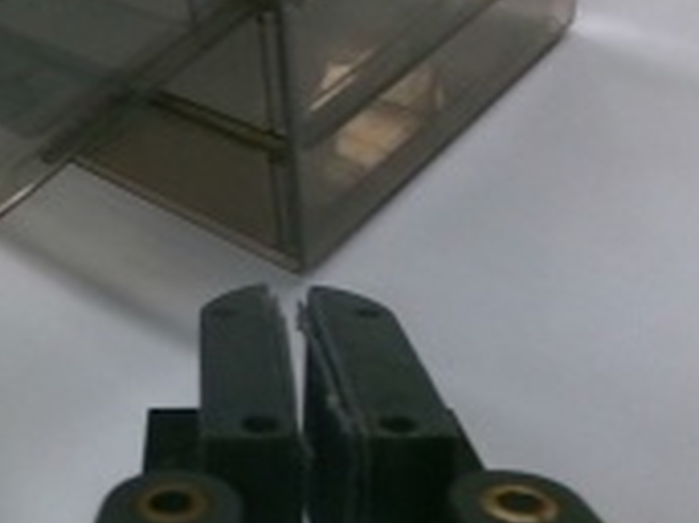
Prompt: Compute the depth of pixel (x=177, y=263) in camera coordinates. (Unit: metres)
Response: About 0.223 metres.

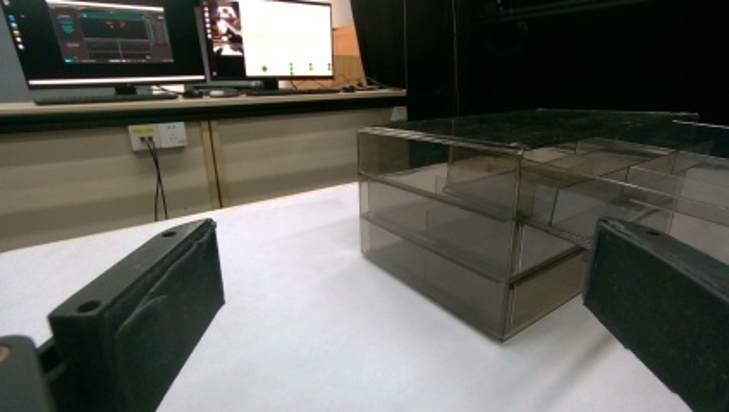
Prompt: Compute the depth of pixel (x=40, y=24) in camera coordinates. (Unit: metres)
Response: About 1.005 metres.

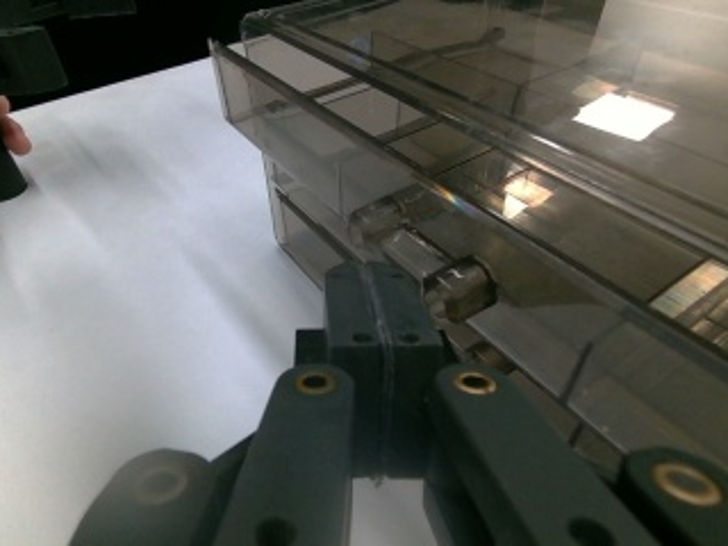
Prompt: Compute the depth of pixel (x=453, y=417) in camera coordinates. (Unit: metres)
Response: About 0.062 metres.

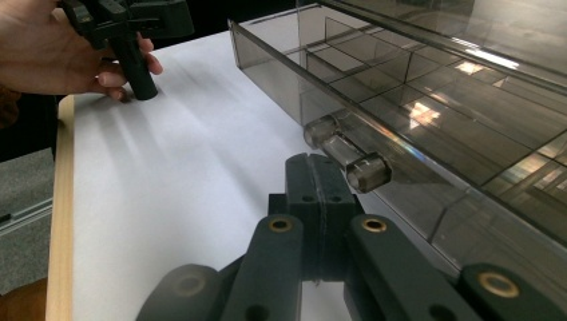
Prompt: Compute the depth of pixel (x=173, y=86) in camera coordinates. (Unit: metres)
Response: About 0.332 metres.

